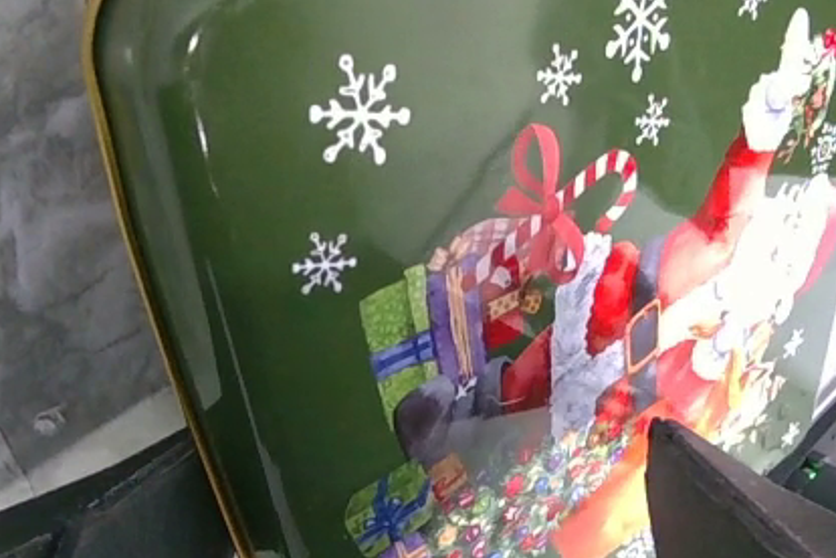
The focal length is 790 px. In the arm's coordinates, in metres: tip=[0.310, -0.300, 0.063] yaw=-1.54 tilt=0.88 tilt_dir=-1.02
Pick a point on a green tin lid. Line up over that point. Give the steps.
Green tin lid: pixel (443, 251)
Going straight down, the gripper lands at: (448, 430)
Error right in the picture: about -0.012 m
Error up in the picture: about 0.042 m
Picture right, in the arm's axes = (cos(yaw), sin(yaw)) = (cos(-1.54), sin(-1.54)) = (0.031, -1.000)
Picture up, in the arm's axes = (-sin(yaw), cos(yaw)) = (1.000, 0.031)
Move = error right * picture right + error up * picture up = -0.012 * (0.031, -1.000) + 0.042 * (1.000, 0.031) = (0.042, 0.013) m
Goal = tip + move = (0.310, -0.300) + (0.042, 0.013) = (0.352, -0.287) m
Distance to move = sqrt(0.042^2 + 0.013^2) = 0.044 m
Lined up before the move (within 0.02 m)? 0.044 >= 0.02, so no
